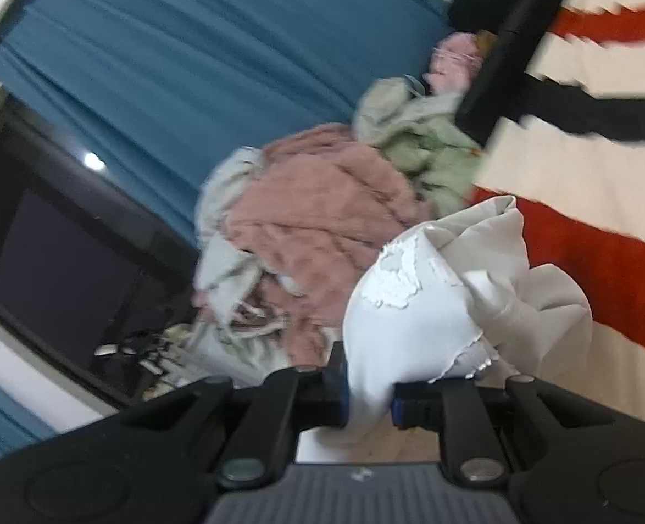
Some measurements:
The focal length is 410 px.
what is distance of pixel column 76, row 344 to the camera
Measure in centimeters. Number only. 172.7
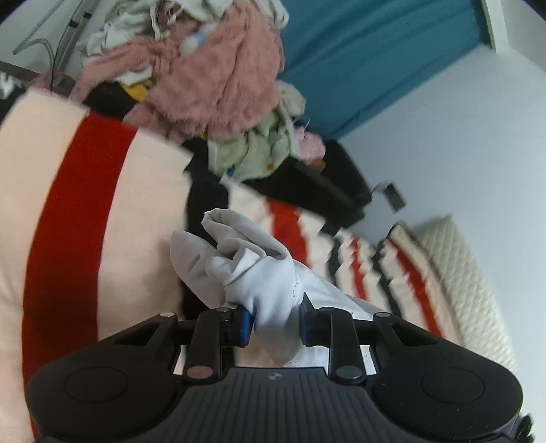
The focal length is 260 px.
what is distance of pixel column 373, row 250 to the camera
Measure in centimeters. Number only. 102.3
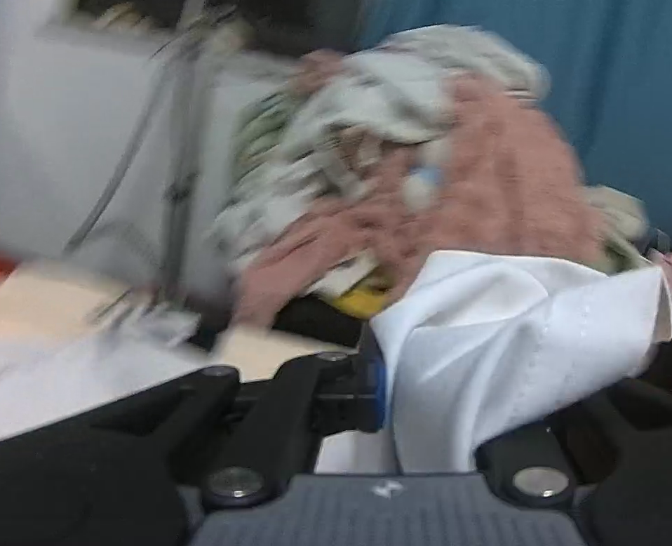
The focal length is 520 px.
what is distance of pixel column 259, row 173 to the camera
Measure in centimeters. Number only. 111.8
